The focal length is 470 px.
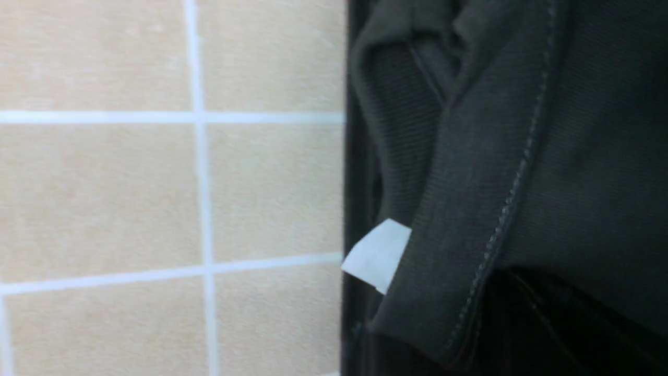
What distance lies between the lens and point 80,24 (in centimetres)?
9.9

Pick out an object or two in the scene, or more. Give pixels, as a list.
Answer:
- ribbed collar (460,208)

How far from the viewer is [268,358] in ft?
0.442

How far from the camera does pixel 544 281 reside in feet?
0.348

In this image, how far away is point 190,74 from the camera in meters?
0.108

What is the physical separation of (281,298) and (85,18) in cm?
8.2

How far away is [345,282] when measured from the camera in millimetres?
135

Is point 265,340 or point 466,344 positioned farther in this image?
point 265,340

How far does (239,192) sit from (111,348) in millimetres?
51

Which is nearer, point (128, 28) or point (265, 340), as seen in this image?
point (128, 28)

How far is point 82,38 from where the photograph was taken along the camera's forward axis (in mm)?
100

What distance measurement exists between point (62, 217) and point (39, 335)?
0.030m

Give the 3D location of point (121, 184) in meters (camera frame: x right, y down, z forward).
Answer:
(-0.050, -0.002, 0.110)

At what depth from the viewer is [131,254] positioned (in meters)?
0.115

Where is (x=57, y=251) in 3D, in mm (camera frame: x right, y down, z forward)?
(-64, 13, 110)

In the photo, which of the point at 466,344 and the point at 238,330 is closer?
the point at 466,344

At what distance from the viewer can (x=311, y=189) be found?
125mm

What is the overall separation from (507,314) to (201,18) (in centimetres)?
9.2
